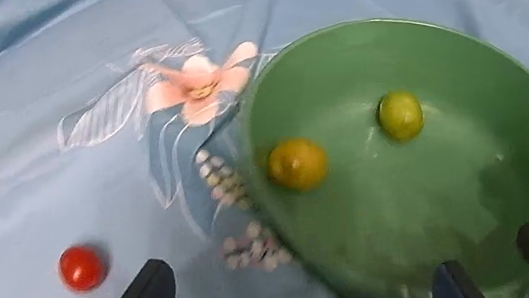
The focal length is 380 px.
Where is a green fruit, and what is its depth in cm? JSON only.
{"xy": [401, 113], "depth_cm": 26.4}
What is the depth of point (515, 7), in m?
0.453
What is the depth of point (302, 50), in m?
0.238
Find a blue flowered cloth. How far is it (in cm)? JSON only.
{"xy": [7, 127], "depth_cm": 27.6}
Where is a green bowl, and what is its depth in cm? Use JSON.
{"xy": [497, 149], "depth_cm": 26.3}
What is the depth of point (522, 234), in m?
0.124
